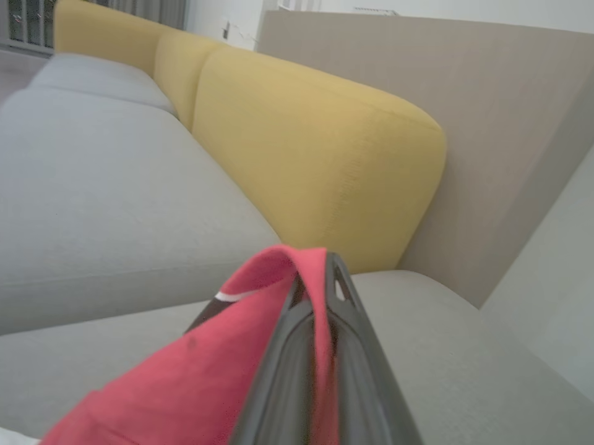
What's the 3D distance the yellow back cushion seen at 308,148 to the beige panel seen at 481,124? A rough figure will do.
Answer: 384 mm
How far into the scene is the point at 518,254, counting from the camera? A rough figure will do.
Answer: 745 mm
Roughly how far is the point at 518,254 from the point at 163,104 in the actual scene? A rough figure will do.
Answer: 1545 mm
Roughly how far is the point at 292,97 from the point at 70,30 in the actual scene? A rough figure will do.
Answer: 2220 mm
